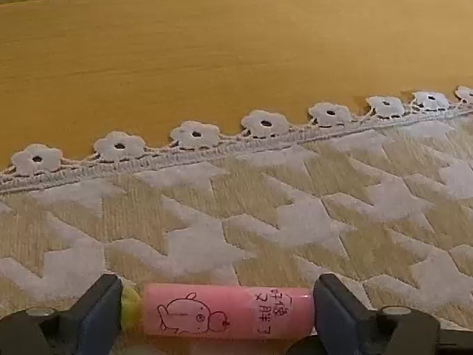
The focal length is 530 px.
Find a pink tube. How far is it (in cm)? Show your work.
Position in the image: (206, 311)
Opposite edges: (225, 338), (227, 285)
Size in the image = sqrt((227 - 225)**2 + (338 - 285)**2) = 53 px
Physical size ~ 1.6 cm
Depth = focal length * physical size / size in the image = 530 * 1.6 / 53 = 16.0 cm
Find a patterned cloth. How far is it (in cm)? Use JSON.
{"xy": [462, 217], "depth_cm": 21.6}
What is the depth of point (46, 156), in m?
0.216
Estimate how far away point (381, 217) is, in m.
0.211
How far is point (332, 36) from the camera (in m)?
0.328
